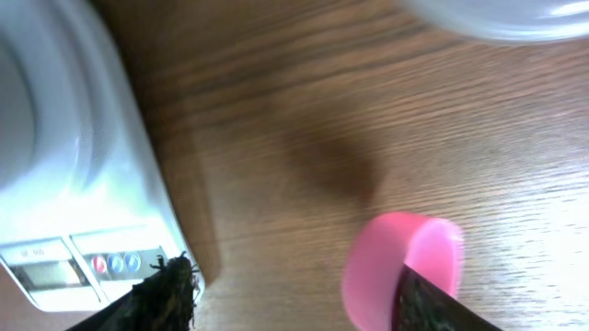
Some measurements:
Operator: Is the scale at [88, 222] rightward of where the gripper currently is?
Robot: No
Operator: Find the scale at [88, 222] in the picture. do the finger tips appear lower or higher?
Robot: The finger tips are lower in the picture.
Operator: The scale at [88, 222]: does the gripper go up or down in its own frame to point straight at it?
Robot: Move down.
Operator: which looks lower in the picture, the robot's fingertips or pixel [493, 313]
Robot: In the picture, pixel [493, 313] appears lower than the robot's fingertips.
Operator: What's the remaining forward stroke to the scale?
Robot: I'd say 0.076 metres.
